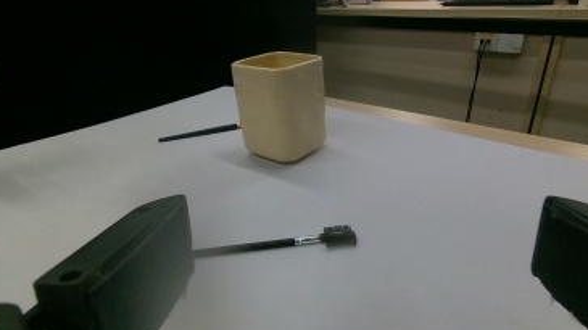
For a two-finger grasp, how wide is the cup near [279, 86]?
=> 3.8 in
Distance of the cup near [279, 86] relative to the silver ferrule near [305, 240]?
=> 6.5 in
For this image, determine the depth of the cup near [279, 86].
=> 14.1 in
